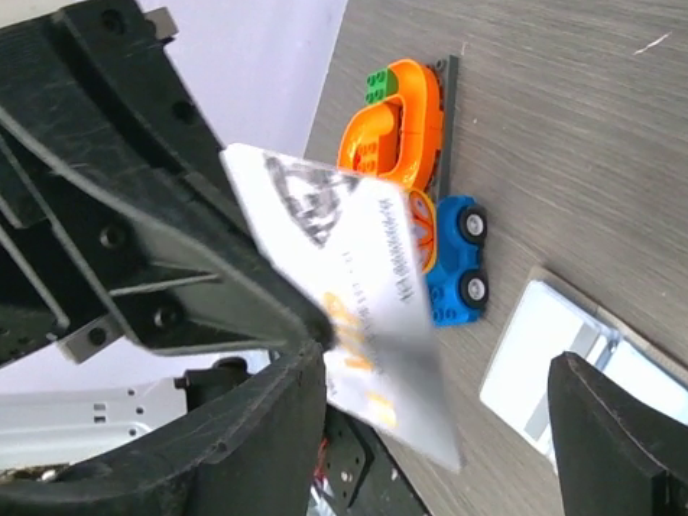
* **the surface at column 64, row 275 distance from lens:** 21.6 centimeters
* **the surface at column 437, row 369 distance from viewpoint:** 14.0 centimeters
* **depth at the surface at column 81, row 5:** 19.5 centimeters
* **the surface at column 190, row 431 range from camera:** 9.4 centimeters
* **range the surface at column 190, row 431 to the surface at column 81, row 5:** 14.9 centimeters
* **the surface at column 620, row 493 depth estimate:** 8.0 centimeters
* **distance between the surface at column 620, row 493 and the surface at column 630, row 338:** 28.2 centimeters
